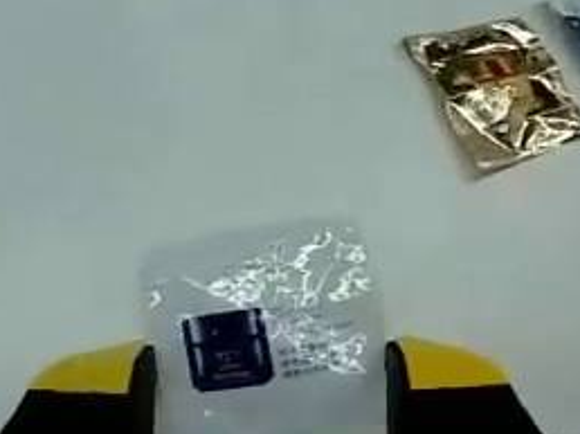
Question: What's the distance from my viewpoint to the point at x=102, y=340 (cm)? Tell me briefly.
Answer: 12.2 centimeters, roughly.

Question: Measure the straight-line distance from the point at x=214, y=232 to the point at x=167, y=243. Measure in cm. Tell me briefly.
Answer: Best guess: 1.4 centimeters.

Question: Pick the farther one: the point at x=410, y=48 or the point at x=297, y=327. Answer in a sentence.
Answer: The point at x=410, y=48 is further.

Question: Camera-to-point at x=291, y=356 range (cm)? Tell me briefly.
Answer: Roughly 12.5 centimeters.

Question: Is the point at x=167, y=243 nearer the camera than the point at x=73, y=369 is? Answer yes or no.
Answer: no

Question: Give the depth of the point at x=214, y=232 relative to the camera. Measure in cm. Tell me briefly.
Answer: Looks like 13.7 centimeters.

